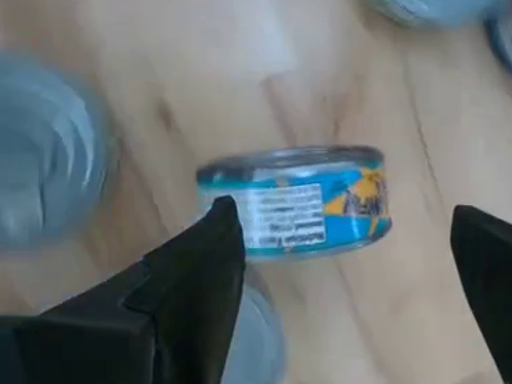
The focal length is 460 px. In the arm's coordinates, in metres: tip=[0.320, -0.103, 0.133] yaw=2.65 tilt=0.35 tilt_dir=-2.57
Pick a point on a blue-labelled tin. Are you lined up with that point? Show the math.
Blue-labelled tin: pixel (295, 222)
Where the gripper would land: (319, 192)
Offset right in the image ≈ -0.008 m
Offset up in the image ≈ -0.010 m
Image right, in the arm's axes = (cos(yaw), sin(yaw)) = (cos(2.65), sin(2.65)) = (-0.882, 0.472)
Image up, in the arm's axes = (-sin(yaw), cos(yaw)) = (-0.472, -0.882)
Move = offset right × image right + offset up × image up = -0.008 × (-0.882, 0.472) + (-0.010) × (-0.472, -0.882) = (0.012, 0.005) m
New position = tip + move = (0.320, -0.103) + (0.012, 0.005) = (0.332, -0.098) m
Distance to move = √(0.012² + 0.005²) = 0.013 m
Lined up (within 0.02 m)? 0.013 < 0.02, so yes
